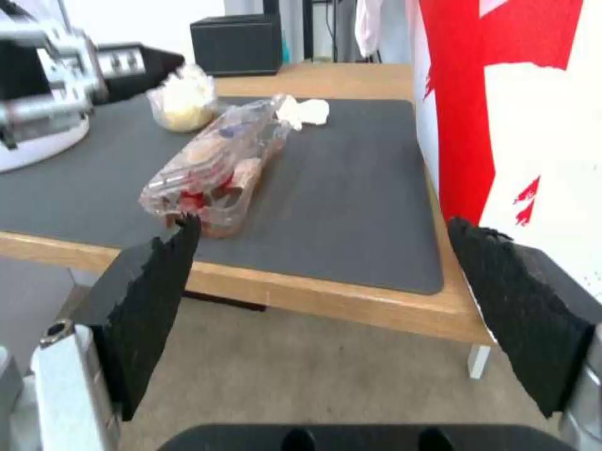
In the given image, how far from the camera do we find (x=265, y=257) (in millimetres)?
290

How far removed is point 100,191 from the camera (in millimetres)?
372

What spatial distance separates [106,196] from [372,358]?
905 millimetres

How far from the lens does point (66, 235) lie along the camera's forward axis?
323mm

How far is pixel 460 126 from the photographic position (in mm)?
200

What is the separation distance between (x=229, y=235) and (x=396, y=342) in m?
0.935

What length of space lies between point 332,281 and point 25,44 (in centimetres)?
24.4

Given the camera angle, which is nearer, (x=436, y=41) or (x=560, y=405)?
(x=560, y=405)

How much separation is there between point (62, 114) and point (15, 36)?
0.037 metres

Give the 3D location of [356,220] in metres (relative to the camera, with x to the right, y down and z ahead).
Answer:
(0.056, -0.005, 0.324)

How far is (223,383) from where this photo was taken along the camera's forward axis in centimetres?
99.7

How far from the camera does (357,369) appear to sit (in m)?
1.018

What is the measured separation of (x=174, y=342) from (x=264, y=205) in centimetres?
94.3

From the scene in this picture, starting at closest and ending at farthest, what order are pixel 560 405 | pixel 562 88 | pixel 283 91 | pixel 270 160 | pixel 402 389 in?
pixel 560 405 → pixel 562 88 → pixel 270 160 → pixel 283 91 → pixel 402 389

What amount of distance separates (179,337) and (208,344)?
0.124m

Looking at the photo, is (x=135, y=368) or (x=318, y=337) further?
(x=318, y=337)

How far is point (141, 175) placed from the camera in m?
0.394

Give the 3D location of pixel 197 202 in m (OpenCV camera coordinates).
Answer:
(-0.109, -0.019, 0.310)

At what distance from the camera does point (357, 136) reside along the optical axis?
18.11 inches

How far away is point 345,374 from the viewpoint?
100.4cm

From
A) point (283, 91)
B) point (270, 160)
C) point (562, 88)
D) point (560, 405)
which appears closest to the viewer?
point (560, 405)

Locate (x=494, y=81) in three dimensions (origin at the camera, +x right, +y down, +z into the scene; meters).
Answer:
(0.111, -0.063, 0.175)

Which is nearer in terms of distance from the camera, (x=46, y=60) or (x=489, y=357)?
(x=46, y=60)
